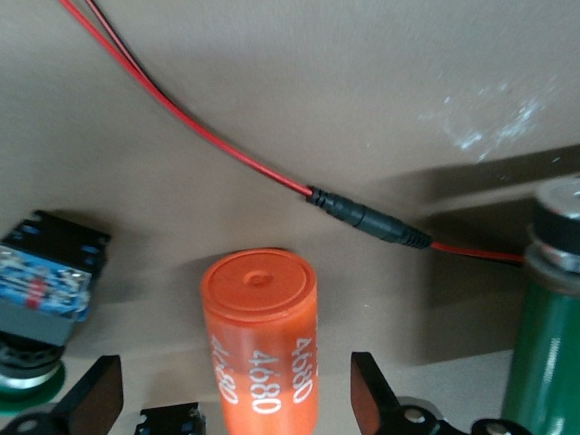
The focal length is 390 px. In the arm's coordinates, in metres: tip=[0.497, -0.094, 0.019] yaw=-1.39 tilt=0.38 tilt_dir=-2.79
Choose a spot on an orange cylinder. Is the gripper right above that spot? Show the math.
Orange cylinder: pixel (260, 346)
Where the gripper would land: (238, 361)
Offset right in the picture ≈ 0.009 m
Offset up in the picture ≈ 0.024 m
Picture right, in the arm's axes = (cos(yaw), sin(yaw)) = (cos(-1.39), sin(-1.39)) = (0.180, -0.984)
Picture up, in the arm's axes = (-sin(yaw), cos(yaw)) = (0.984, 0.180)
Move = offset right * picture right + offset up * picture up = 0.009 * (0.180, -0.984) + 0.024 * (0.984, 0.180) = (0.025, -0.005) m
Goal = tip + move = (0.497, -0.094) + (0.025, -0.005) = (0.522, -0.099) m
Distance to move = sqrt(0.025^2 + (-0.005)^2) = 0.025 m
Lined up (within 0.02 m)? 0.025 >= 0.02, so no
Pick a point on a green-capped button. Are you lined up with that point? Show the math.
Green-capped button: pixel (28, 316)
Where the gripper would land: (238, 361)
Offset right in the picture ≈ -0.079 m
Offset up in the picture ≈ 0.031 m
Picture right, in the arm's axes = (cos(yaw), sin(yaw)) = (cos(-1.39), sin(-1.39)) = (0.180, -0.984)
Picture up, in the arm's axes = (-sin(yaw), cos(yaw)) = (0.984, 0.180)
Move = offset right * picture right + offset up * picture up = -0.079 * (0.180, -0.984) + 0.031 * (0.984, 0.180) = (0.016, 0.083) m
Goal = tip + move = (0.497, -0.094) + (0.016, 0.083) = (0.513, -0.011) m
Distance to move = sqrt(0.016^2 + 0.083^2) = 0.085 m
Lined up (within 0.02 m)? 0.085 >= 0.02, so no
